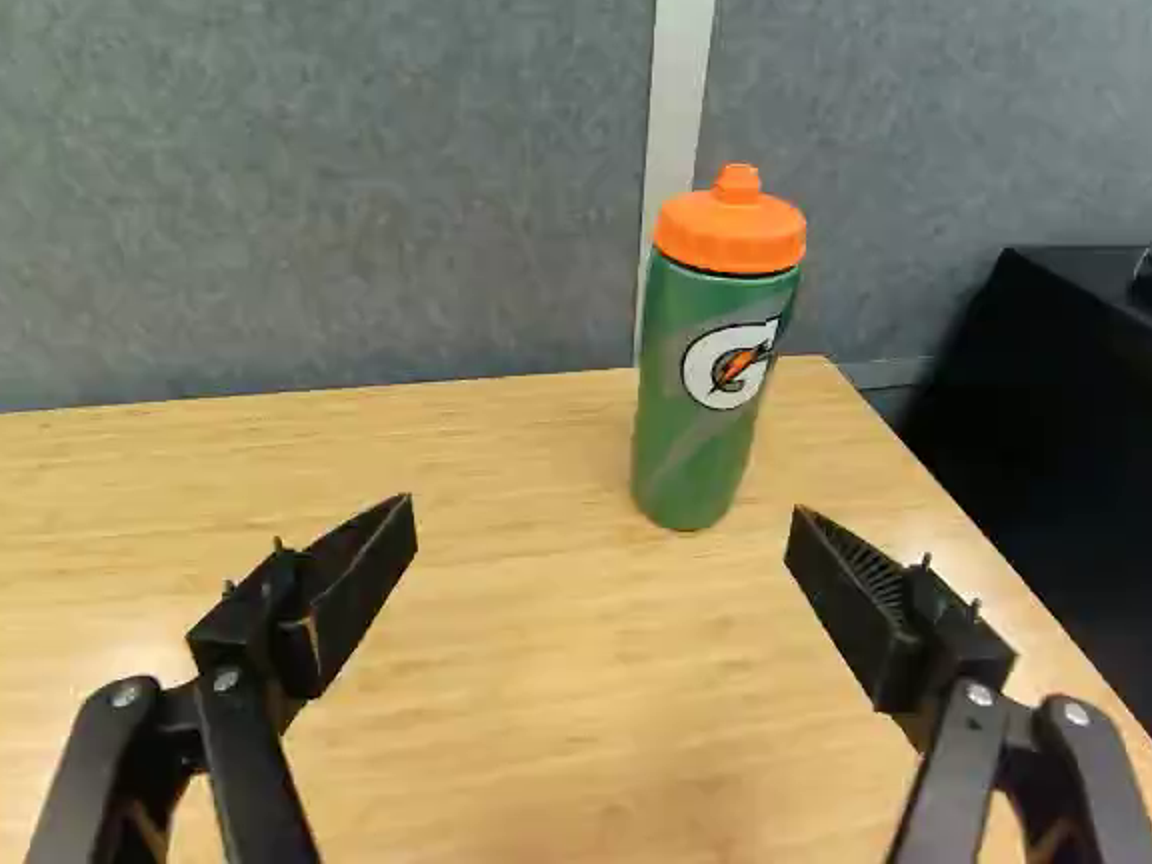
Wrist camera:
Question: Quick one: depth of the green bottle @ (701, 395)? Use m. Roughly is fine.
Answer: about 0.25 metres

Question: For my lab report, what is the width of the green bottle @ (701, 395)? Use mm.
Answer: about 67 millimetres

